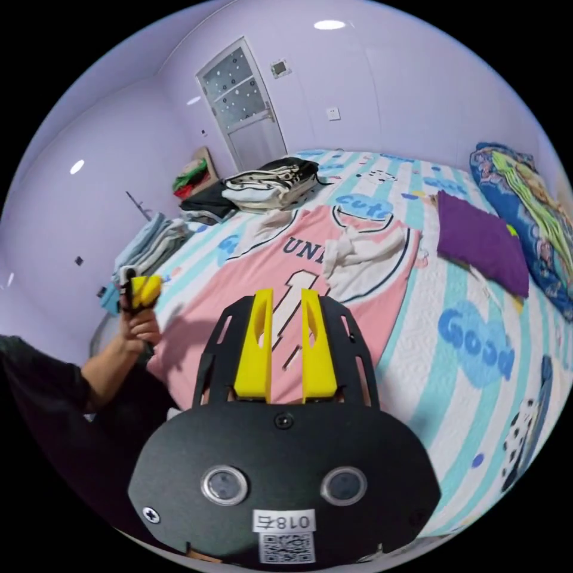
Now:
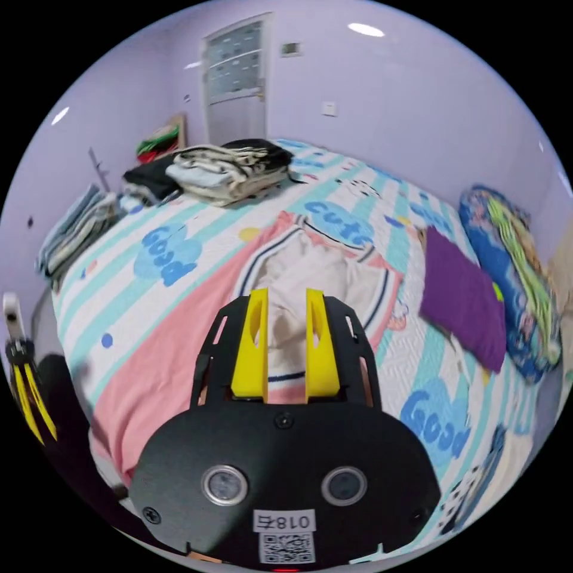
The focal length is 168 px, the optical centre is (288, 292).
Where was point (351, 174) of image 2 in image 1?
[368, 167]
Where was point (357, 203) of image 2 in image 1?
[377, 189]
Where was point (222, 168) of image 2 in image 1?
[268, 185]
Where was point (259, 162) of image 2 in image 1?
[295, 175]
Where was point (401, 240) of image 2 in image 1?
[417, 208]
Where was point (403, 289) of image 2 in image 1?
[422, 241]
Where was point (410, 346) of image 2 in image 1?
[434, 277]
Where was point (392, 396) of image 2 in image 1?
[427, 312]
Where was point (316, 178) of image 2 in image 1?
[340, 178]
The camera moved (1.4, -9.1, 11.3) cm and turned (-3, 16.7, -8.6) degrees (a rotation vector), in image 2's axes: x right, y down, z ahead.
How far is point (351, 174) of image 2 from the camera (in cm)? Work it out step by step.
Match in image 1: (368, 167)
Lens distortion: too large to triangulate
Depth by eye ≈ 58.7 cm
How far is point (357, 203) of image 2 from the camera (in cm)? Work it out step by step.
Match in image 1: (377, 189)
Lens distortion: too large to triangulate
Depth by eye ≈ 43.1 cm
